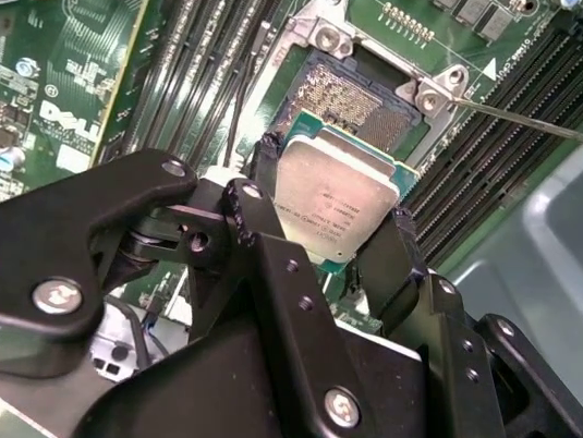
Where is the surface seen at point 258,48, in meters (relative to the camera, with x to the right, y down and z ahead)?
(-0.012, -0.065, 0.163)

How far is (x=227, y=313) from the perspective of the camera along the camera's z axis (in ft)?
0.311

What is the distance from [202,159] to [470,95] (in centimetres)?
11.4

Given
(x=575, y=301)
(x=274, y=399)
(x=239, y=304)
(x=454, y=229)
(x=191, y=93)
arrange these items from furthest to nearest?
(x=454, y=229) → (x=191, y=93) → (x=575, y=301) → (x=239, y=304) → (x=274, y=399)

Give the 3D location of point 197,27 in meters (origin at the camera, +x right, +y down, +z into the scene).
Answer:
(-0.035, -0.071, 0.159)

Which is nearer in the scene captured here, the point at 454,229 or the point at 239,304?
the point at 239,304

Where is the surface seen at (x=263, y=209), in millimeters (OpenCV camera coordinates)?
(-7, -2, 108)

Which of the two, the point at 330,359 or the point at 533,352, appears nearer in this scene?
the point at 330,359

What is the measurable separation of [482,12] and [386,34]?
0.033 meters

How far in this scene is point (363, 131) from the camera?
178mm

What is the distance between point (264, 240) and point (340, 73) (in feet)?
0.325

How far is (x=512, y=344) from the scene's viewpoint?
0.107 meters

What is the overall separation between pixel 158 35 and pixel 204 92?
0.088ft

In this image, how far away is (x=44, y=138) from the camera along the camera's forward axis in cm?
19.1

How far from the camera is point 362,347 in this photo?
88 mm

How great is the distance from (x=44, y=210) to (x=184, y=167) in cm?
4.0

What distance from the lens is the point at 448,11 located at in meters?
0.154

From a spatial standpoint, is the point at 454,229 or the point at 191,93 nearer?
the point at 191,93

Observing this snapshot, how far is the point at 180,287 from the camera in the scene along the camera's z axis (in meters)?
0.235

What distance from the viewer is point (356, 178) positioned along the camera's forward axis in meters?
0.142

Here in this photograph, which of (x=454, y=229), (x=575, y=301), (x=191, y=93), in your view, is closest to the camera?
(x=575, y=301)

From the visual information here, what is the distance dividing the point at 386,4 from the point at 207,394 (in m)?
0.145

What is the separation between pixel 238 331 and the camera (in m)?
0.075
